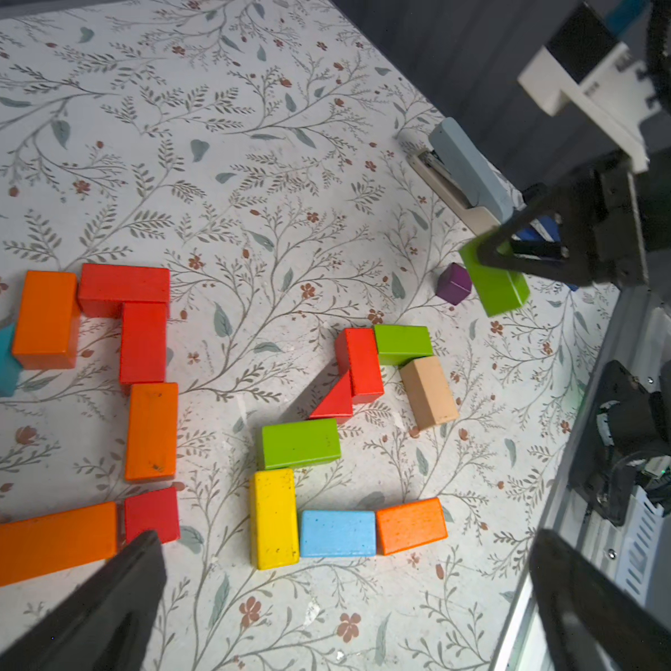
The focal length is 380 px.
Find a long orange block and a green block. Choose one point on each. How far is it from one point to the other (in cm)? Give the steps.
Long orange block: at (49, 317), depth ~ 25.5 cm
Green block: at (302, 443), depth ~ 28.5 cm
Difference across the image ~ 19.0 cm
Depth difference = 28.5 - 25.5 = 3.0 cm
Straight-line distance = sqrt(difference across the image**2 + depth difference**2) = sqrt(19.0**2 + 3.0**2) = 19.2 cm
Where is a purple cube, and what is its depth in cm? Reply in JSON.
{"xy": [455, 283], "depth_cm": 41.6}
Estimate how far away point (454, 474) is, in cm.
35.7
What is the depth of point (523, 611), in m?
0.328
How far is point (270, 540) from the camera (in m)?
0.252
